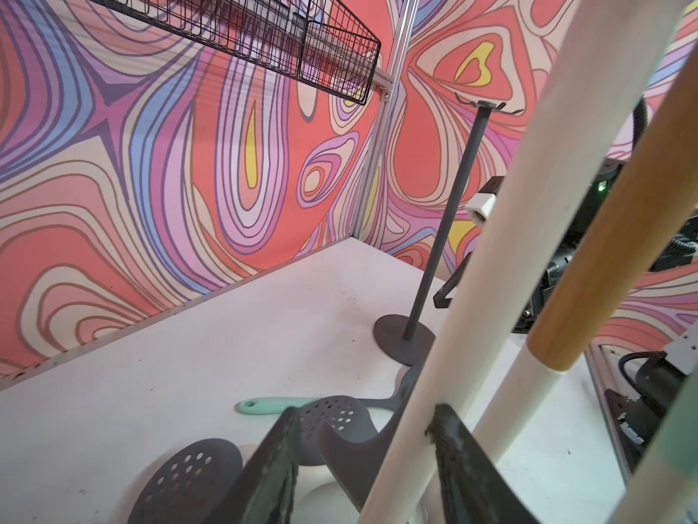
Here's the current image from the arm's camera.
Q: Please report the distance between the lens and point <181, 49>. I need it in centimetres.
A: 40.9
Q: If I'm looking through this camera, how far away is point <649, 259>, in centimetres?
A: 7.6
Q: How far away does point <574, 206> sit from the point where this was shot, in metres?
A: 0.064
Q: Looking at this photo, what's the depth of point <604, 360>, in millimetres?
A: 678
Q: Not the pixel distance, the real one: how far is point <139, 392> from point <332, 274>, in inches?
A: 17.2
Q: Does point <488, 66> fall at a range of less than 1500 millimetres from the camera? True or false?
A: True.
